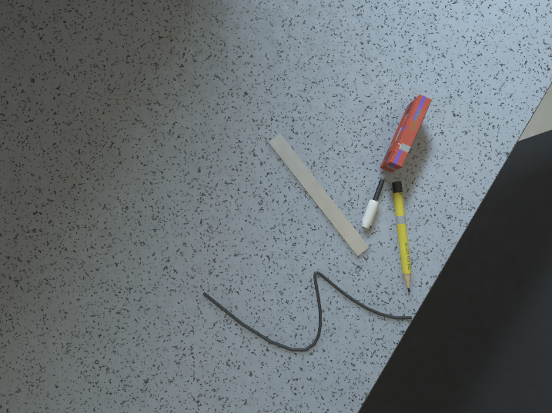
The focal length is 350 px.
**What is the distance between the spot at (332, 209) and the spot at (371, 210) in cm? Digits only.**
5.0

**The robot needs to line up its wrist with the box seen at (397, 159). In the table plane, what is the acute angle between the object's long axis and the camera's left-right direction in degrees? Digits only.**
66

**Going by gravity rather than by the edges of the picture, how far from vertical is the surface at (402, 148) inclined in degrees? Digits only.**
89

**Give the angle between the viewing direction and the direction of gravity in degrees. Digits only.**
3

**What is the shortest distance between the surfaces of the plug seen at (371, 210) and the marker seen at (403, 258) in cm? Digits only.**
1.0

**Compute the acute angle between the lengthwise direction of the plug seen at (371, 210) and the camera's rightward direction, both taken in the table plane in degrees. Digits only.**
69

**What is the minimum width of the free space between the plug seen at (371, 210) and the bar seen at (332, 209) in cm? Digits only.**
0.9

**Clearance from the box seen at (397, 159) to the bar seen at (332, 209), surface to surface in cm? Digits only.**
7.7

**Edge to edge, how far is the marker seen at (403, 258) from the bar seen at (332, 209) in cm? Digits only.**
3.8

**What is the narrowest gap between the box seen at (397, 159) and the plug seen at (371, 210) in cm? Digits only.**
1.5

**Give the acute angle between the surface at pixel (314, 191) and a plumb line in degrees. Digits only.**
89

